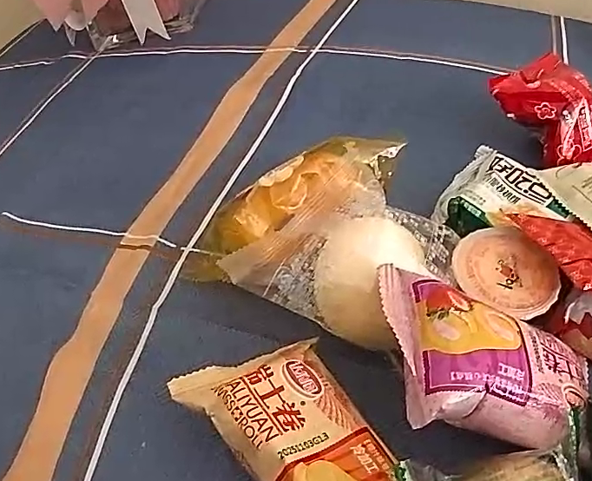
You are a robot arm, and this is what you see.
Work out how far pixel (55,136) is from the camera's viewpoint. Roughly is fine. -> 16 in
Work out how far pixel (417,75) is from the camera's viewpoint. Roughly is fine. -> 15 in
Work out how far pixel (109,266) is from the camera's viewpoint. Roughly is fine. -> 12 in
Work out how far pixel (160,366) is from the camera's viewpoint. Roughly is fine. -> 10 in
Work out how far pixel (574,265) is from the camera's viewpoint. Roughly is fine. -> 8 in
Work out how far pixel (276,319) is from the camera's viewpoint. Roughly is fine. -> 10 in
